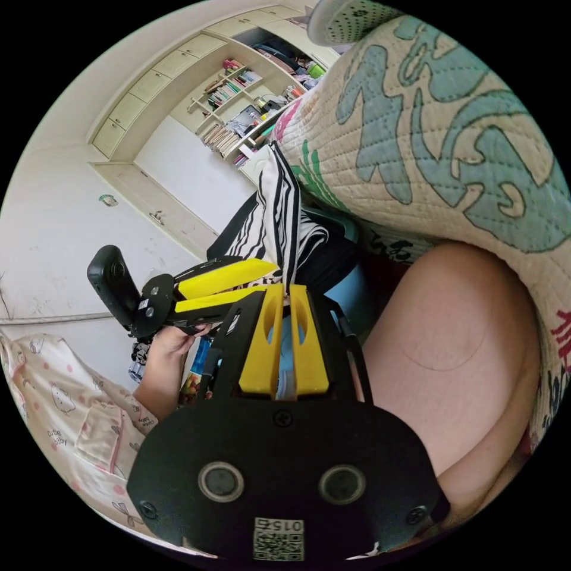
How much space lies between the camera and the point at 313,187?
595 mm

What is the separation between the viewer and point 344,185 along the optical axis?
40.1 centimetres

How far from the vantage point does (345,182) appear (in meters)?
0.388

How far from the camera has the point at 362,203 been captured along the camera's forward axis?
0.398m

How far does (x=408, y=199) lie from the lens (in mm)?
252

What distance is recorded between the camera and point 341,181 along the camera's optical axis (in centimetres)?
39.8

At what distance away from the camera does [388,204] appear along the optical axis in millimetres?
318

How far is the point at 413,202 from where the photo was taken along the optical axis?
245mm

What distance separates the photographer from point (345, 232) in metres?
0.761

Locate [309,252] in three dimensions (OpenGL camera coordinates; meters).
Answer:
(0.099, 0.163, -0.667)
